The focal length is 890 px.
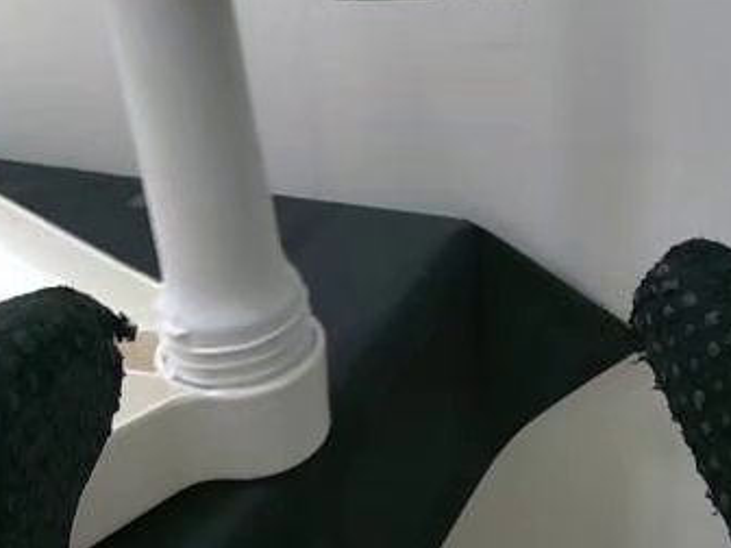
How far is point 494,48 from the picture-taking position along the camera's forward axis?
44.1 cm

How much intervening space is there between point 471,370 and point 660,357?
1.204 ft

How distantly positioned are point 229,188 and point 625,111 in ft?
0.73

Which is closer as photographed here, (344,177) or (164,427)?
(164,427)

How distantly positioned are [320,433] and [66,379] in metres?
0.22

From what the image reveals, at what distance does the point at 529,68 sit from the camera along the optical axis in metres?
0.43

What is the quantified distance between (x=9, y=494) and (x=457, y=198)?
424 mm

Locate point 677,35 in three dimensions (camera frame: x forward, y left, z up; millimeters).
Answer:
(391, -136, 104)

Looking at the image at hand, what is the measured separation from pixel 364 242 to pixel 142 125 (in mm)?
208

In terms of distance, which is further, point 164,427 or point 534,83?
point 534,83

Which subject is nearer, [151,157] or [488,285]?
[151,157]

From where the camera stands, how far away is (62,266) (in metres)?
0.40

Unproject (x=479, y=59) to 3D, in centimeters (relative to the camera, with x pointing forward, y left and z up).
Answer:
(44.8, -5.7, 10.8)

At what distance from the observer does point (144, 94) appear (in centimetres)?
25.4

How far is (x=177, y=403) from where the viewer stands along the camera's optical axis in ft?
0.84

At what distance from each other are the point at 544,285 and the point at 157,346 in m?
0.23

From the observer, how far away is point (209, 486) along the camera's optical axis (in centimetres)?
27.4

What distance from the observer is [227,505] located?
271 millimetres

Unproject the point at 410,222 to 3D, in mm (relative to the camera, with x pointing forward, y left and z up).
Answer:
(476, -23, 28)

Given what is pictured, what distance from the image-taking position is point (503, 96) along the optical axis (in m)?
0.45

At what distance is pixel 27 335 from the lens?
8.0 cm
